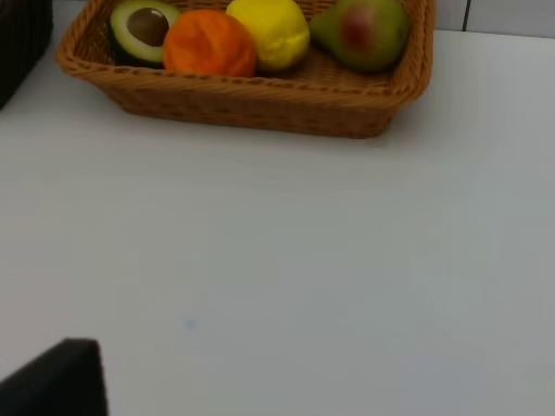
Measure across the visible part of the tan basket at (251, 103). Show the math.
Actual span ≈ 28.7 cm
Opposite edges: (69, 28), (432, 58)
Span in the image = √((432 − 69)² + (58 − 28)²) = 364 px
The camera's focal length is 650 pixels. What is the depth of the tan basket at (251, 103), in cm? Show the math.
Distance from the camera = focal length × actual span / span in the image = 650 × 28.7 / 364 = 51.2 cm
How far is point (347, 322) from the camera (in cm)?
40.9
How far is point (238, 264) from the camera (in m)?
0.441
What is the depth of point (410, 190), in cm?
49.4
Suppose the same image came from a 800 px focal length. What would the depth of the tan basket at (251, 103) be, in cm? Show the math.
Distance from the camera = focal length × actual span / span in the image = 800 × 28.7 / 364 = 63.1 cm
